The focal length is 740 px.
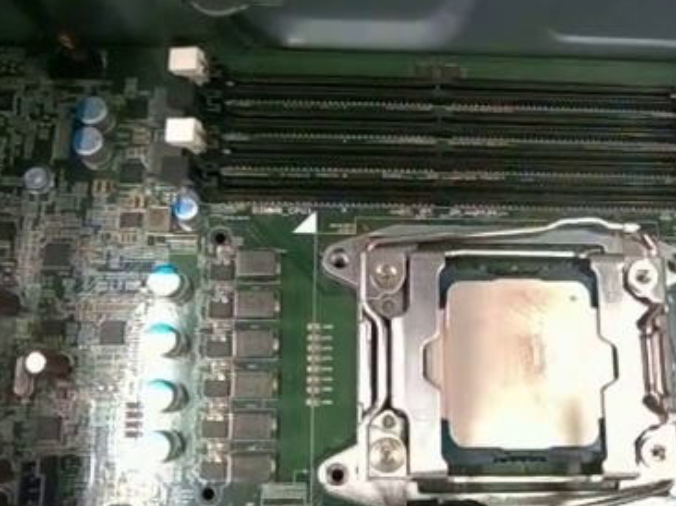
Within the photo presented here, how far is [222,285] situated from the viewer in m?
0.198

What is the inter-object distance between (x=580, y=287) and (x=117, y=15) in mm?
144

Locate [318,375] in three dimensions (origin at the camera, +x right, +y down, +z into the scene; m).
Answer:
(-0.005, 0.032, 0.193)

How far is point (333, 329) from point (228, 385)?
3.1cm

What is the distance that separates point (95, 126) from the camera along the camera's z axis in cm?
20.2

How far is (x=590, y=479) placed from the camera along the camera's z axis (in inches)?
7.09

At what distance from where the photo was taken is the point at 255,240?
0.201m

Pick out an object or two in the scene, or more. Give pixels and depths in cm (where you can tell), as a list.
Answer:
- cpu cover [392,359]: 18.9 cm
- thin wire lever [494,233]

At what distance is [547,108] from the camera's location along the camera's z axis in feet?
0.683

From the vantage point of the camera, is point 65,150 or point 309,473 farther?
point 65,150

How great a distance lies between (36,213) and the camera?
0.203 metres

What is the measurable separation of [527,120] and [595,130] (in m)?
0.020

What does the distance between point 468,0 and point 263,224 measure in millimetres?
81

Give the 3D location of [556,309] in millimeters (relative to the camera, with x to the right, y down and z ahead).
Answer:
(58, 15, 188)

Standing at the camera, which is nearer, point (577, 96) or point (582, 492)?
point (582, 492)

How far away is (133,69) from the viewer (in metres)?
0.213

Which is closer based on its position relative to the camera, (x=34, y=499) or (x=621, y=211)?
(x=34, y=499)

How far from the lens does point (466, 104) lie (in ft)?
0.680
